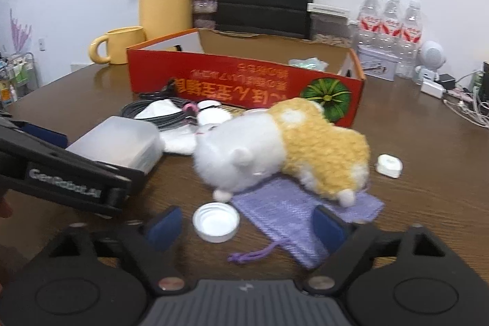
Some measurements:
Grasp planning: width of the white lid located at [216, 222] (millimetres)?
32mm
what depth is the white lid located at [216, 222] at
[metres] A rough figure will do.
0.17m
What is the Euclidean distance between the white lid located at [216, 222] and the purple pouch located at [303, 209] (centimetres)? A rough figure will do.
7cm
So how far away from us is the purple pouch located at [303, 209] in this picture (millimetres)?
185mm
